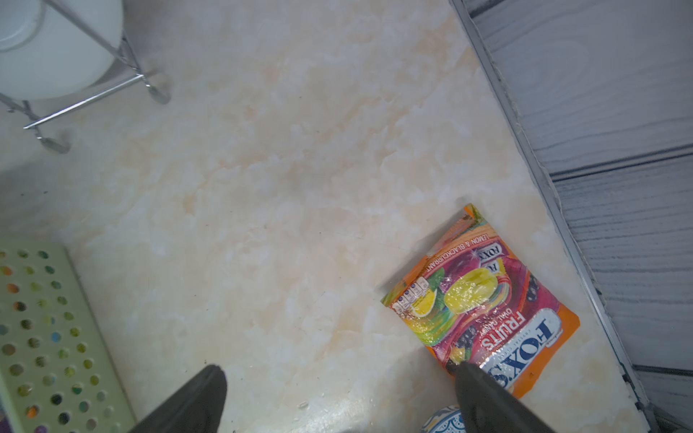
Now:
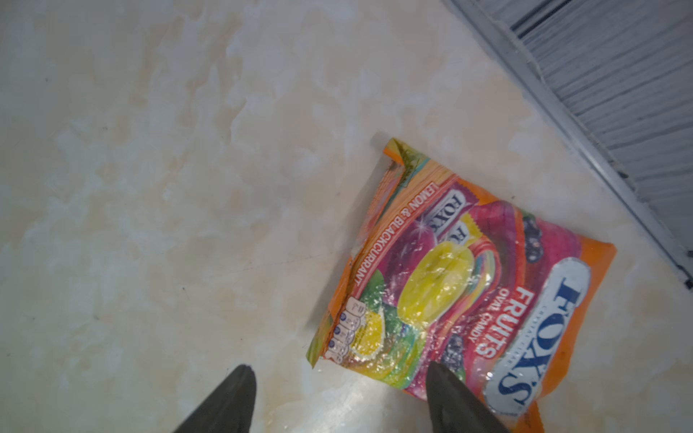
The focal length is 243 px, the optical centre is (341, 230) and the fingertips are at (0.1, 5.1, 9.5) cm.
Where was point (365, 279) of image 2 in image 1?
[433, 270]
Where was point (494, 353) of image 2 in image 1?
[492, 347]
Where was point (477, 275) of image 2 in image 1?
[496, 294]
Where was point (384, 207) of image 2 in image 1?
[456, 236]
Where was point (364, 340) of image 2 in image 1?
[420, 304]
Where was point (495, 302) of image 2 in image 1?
[502, 315]
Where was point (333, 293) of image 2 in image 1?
[408, 272]
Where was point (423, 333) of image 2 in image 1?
[455, 316]
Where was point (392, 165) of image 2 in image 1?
[465, 217]
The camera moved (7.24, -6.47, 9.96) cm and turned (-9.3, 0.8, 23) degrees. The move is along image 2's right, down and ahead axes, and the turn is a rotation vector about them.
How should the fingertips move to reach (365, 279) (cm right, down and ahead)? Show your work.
Match in image 1: (433, 270)
Lens distortion: small
With the camera's turn undone = (433, 270) rotated by (9.3, -0.8, -23) degrees = (430, 193)
Shift in y = 193 − 279 = -86 px
Pixels from centre = 193 − 230 = -37 px
Depth = (focal length × move down − pixels from centre × move ahead) ÷ shift = (243 × (-6.47) − (-37) × 9.96) ÷ (-86) = (-1572.21 − (-368.52)) ÷ (-86) = -1203.69 ÷ (-86) = 14.0 cm
Right of the camera ≈ 1.4 cm
Down from the camera ≈ 2.6 cm
Offset = (right, down, depth) − fingertips = (1.4, 2.6, 14.0) − (0.1, 5.1, 9.5) = (1.3, -2.5, 4.5) cm
Would the fingertips close on that exact spot? no
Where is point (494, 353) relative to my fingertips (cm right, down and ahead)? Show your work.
Match in image 1: (492, 347)
Lens distortion: small
With the camera's turn undone = (492, 347) rotated by (9.3, -0.8, -23) degrees = (506, 239)
Shift in y = 239 − 353 = -114 px
Pixels from centre = 239 − 230 = 9 px
Depth = (focal length × move down − pixels from centre × move ahead) ÷ shift = (243 × (-6.47) − 9 × 9.96) ÷ (-114) = (-1572.21 − 89.64) ÷ (-114) = -1661.85 ÷ (-114) = 14.6 cm
Right of the camera ≈ 9.2 cm
Down from the camera ≈ 6.9 cm
Offset = (right, down, depth) − fingertips = (9.2, 6.9, 14.6) − (0.1, 5.1, 9.5) = (9.1, 1.8, 5.1) cm
Would the fingertips close on that exact spot? no
